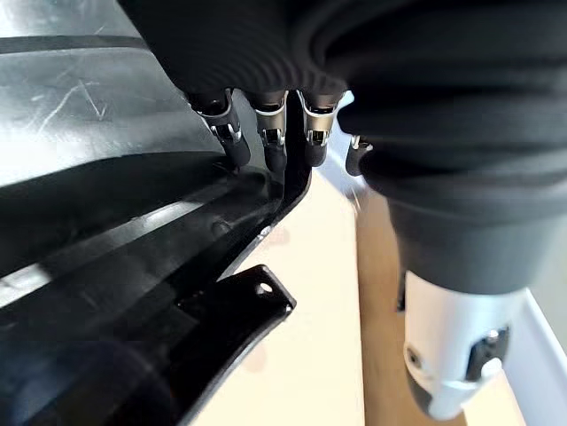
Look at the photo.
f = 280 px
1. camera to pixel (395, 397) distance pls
13.7 centimeters
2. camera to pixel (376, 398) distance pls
14.0 centimeters
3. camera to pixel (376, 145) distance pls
6.0 centimeters
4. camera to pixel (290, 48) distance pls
5.5 centimeters
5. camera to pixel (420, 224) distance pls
5.8 centimeters
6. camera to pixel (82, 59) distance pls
11.1 centimeters
